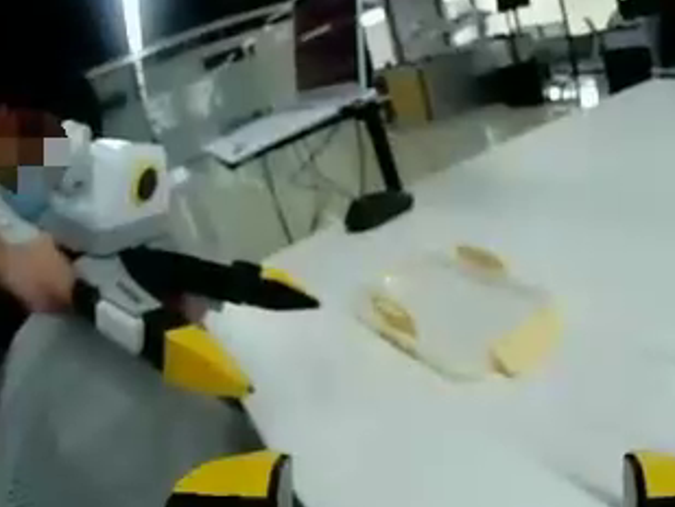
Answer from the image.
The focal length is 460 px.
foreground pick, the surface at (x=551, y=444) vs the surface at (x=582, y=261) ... The surface at (x=551, y=444)
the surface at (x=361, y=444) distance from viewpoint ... 28.0 centimeters
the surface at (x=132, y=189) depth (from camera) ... 27.1 centimeters
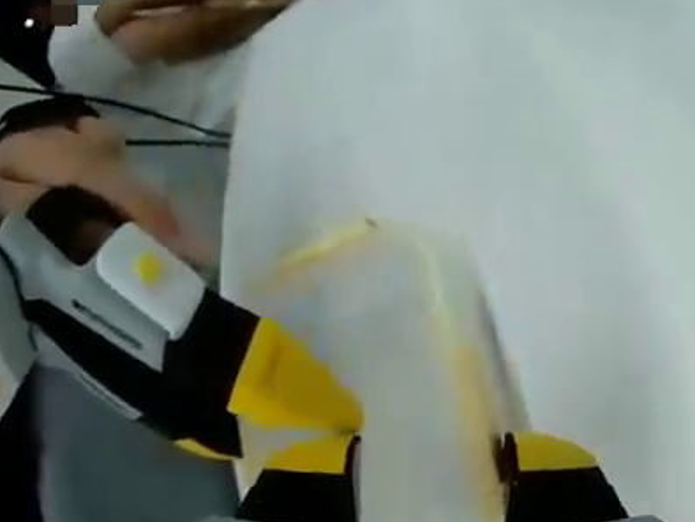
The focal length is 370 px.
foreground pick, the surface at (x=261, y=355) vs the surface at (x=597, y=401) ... The surface at (x=261, y=355)
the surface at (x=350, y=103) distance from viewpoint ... 31.0 centimeters
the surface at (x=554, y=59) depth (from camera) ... 20.6 centimeters
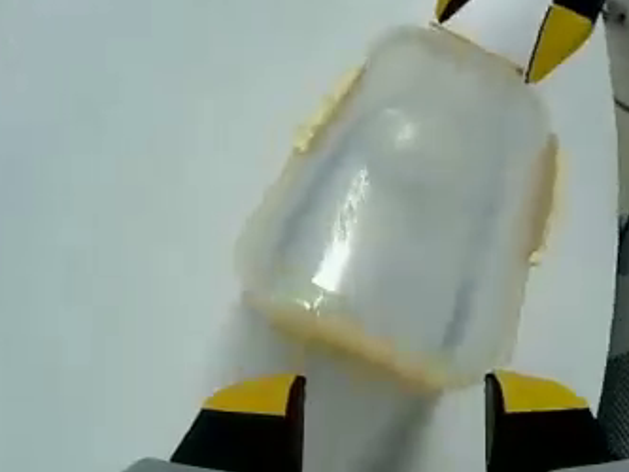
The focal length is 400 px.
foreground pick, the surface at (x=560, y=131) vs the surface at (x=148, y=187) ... The surface at (x=148, y=187)
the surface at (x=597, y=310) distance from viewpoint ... 21.9 centimeters
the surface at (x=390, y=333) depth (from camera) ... 20.0 centimeters
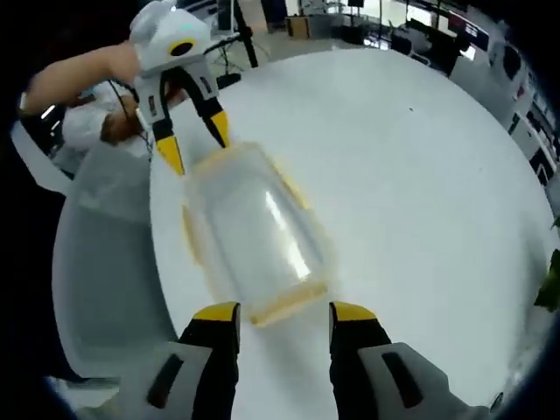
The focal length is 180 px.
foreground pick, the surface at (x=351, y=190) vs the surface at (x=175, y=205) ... The surface at (x=351, y=190)
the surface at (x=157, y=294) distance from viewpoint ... 23.8 centimeters
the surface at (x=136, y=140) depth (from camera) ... 59.9 centimeters
